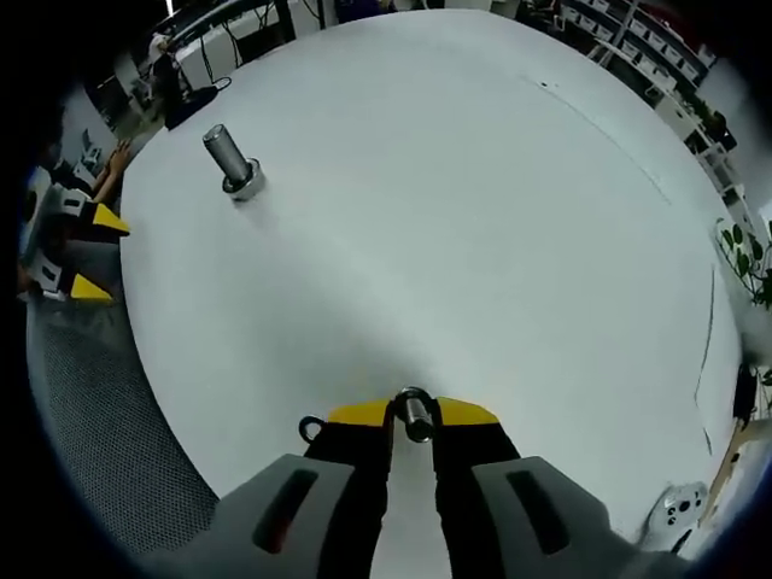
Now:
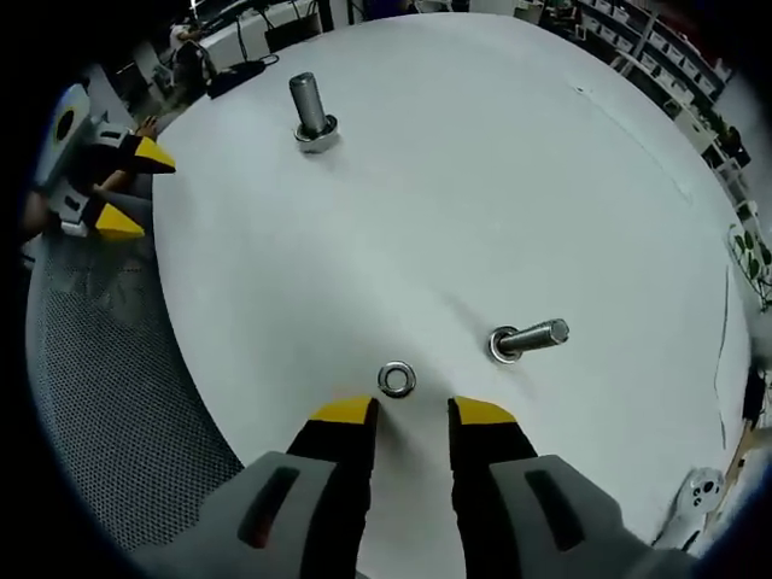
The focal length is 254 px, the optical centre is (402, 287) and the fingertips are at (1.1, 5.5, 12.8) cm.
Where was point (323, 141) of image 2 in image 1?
[250, 188]
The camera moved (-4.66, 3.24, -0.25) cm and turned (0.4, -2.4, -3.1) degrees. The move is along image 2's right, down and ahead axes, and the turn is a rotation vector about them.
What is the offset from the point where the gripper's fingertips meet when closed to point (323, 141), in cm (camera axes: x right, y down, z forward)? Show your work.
Same point in image 1: (250, 188)
Lens distortion: too large to triangulate
Depth: about 16.8 cm
Right of the camera: about -6.2 cm
Down from the camera: about -11.4 cm
Offset = (right, down, depth) - fingertips = (-6.2, -11.4, 16.8) - (1.1, 5.5, 12.8) = (-7.3, -16.9, 4.0) cm
Would the fingertips close on that exact spot? no
